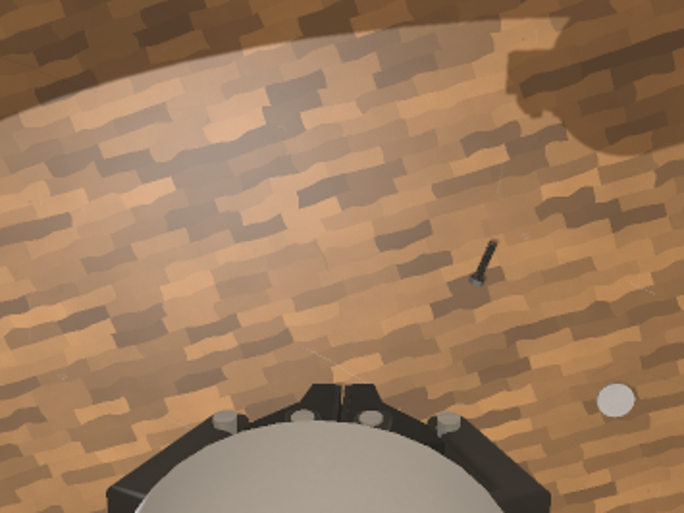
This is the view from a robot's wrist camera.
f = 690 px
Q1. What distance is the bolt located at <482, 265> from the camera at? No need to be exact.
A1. About 38 centimeters.

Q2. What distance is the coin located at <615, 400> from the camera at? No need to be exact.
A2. About 40 centimeters.

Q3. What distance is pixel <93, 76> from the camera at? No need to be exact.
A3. About 37 centimeters.

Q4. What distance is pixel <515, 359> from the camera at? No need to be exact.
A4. About 40 centimeters.

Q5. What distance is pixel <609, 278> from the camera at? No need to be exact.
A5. About 38 centimeters.

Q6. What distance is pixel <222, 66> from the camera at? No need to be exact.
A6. About 36 centimeters.

